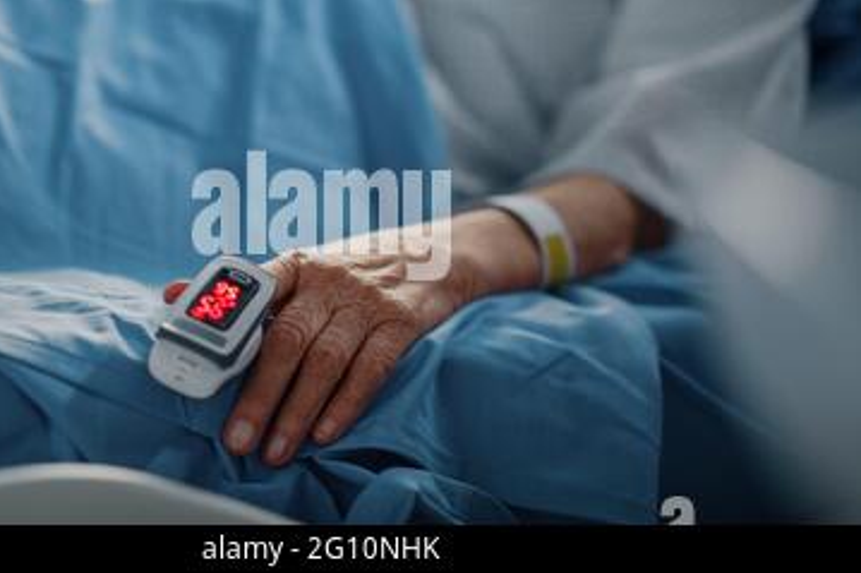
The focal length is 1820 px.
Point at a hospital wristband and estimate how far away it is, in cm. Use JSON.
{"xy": [543, 236], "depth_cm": 86.8}
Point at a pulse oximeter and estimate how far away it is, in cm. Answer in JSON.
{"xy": [214, 327], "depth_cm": 72.7}
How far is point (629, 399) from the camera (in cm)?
77.6
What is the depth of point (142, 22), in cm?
89.9
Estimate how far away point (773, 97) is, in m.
0.92
